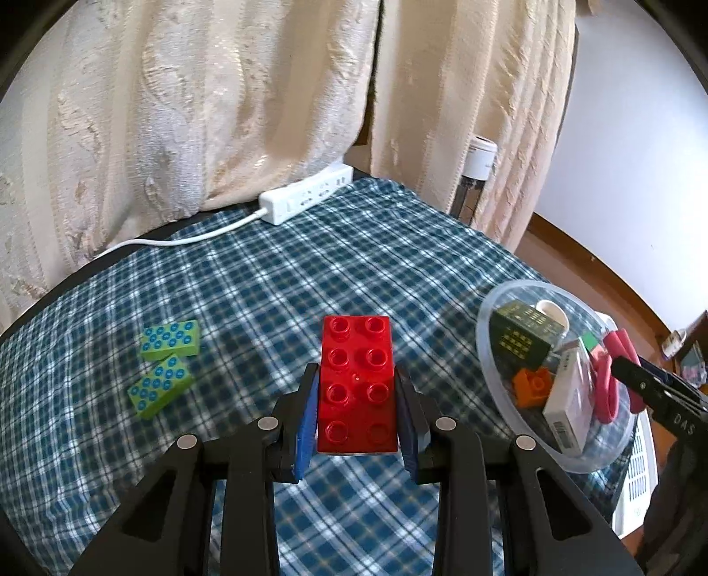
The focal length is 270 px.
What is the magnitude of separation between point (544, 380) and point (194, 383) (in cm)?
30.2

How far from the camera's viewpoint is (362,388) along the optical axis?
107 millimetres

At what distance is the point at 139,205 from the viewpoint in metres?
0.28

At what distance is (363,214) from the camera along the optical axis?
39.1cm

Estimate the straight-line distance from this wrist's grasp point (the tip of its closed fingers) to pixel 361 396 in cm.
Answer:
2.5

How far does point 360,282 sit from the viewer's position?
0.29 meters

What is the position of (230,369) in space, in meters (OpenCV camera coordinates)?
(-0.103, 0.056, 0.206)

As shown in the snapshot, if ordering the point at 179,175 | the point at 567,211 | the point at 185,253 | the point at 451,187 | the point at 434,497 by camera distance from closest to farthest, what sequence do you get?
the point at 434,497 < the point at 179,175 < the point at 185,253 < the point at 451,187 < the point at 567,211

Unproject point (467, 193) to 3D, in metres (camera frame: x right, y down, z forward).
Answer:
(0.281, -0.270, 0.610)

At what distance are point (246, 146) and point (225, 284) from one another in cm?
23.8

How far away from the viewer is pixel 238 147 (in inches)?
13.66

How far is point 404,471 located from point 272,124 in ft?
1.51

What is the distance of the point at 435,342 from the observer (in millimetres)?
242

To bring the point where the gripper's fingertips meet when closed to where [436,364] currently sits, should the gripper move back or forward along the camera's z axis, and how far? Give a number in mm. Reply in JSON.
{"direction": "forward", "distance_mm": 97}

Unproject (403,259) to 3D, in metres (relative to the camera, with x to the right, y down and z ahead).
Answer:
(0.059, -0.050, 0.325)

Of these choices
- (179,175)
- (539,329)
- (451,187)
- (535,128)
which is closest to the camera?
(539,329)

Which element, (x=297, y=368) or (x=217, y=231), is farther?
(x=217, y=231)

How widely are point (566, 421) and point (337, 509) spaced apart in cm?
18.2

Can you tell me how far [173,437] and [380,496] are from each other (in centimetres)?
15.9

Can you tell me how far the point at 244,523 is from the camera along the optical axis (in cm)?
4.1

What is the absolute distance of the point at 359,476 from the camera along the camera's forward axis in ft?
0.52

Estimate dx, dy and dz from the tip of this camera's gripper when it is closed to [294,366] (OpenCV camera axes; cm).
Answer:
(-5.0, 1.8, 8.5)

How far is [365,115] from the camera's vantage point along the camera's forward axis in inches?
17.37

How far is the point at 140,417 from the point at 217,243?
23.7cm

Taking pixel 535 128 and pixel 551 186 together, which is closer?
pixel 535 128

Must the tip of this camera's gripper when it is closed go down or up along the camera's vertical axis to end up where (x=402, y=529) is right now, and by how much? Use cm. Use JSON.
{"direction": "down", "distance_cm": 11.6}
